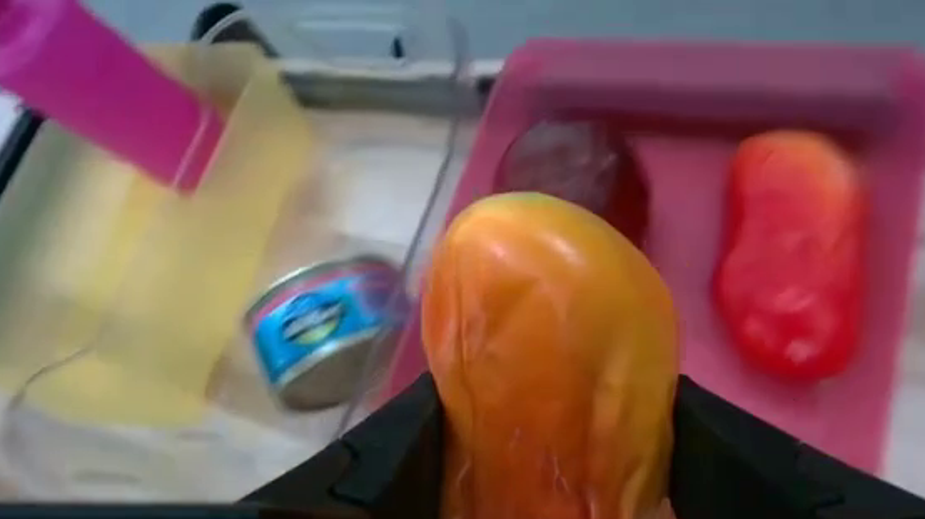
The width of the blue-labelled can @ (314, 326) is 7 cm.
The distance from the blue-labelled can @ (314, 326) to the red fruit @ (793, 251) is 21 cm.
At full length, the red fruit @ (793, 251) measures close to 11 cm.
Ranking the pink bottle @ (92, 84) and the red flush @ (548, 376) by depth, the farther comes out as the pink bottle.
